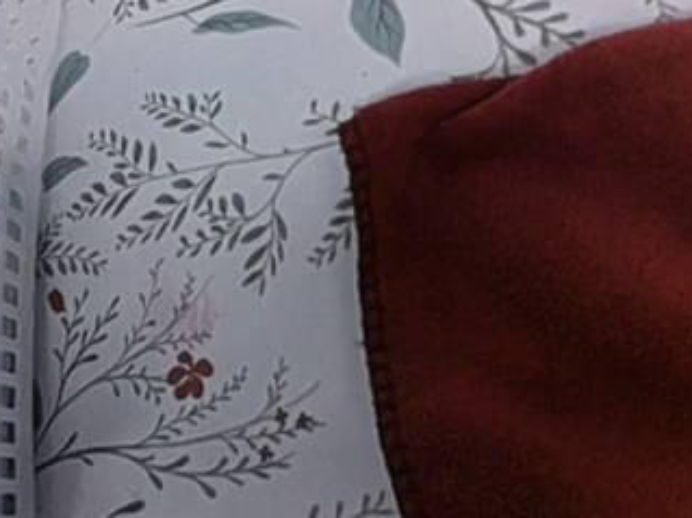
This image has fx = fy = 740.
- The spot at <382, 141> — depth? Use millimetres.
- 185 millimetres
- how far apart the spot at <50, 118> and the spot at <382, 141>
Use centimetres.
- 14 centimetres
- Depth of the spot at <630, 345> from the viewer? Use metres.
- 0.14 metres
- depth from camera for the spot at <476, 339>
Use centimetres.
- 16 centimetres
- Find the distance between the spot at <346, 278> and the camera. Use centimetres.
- 18 centimetres
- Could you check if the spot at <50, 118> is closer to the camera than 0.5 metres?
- yes
